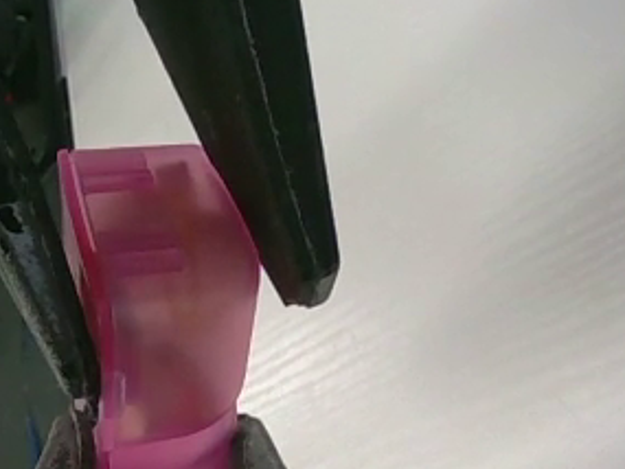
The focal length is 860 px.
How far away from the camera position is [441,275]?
0.861 ft

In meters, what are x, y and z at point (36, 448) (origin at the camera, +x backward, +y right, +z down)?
(-0.420, -0.142, 0.110)

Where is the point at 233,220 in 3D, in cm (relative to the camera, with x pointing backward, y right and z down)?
(-11.6, -1.1, -0.2)

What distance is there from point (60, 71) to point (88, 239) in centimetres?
41.6

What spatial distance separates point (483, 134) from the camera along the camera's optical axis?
0.26 metres

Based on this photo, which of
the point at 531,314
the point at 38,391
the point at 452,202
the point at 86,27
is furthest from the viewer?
the point at 86,27

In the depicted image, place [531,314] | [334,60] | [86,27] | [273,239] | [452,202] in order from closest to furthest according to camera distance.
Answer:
[273,239]
[531,314]
[452,202]
[334,60]
[86,27]

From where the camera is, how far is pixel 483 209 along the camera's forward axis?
25.6 cm

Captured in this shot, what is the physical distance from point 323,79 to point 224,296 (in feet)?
0.72

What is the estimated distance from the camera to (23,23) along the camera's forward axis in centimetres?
51.0

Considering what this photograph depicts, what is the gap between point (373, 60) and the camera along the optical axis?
0.995 feet

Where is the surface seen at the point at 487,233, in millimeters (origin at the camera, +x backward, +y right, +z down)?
(-254, 49, 0)

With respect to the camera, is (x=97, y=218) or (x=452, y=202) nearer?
(x=97, y=218)

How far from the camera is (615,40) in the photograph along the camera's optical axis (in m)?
0.24

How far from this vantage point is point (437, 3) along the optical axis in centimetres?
28.7

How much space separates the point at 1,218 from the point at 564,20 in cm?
19.6

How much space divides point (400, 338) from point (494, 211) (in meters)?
0.05

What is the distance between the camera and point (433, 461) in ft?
0.82

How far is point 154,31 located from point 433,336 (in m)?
0.15

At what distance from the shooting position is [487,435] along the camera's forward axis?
0.783 feet

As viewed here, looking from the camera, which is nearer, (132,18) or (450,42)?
(450,42)

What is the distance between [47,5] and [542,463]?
41.9 centimetres

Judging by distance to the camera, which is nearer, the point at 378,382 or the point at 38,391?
the point at 378,382
